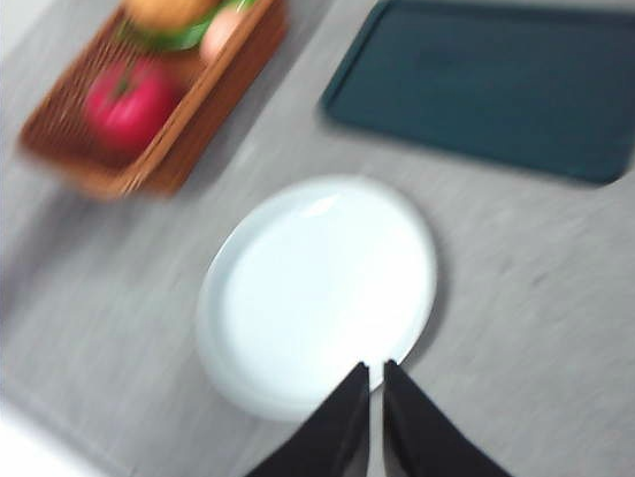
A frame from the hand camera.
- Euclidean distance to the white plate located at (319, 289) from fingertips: 27.9cm
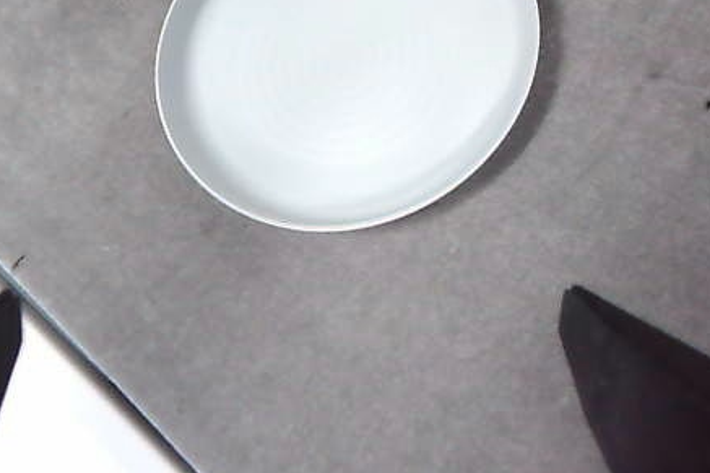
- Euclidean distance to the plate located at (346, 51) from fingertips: 25.2cm
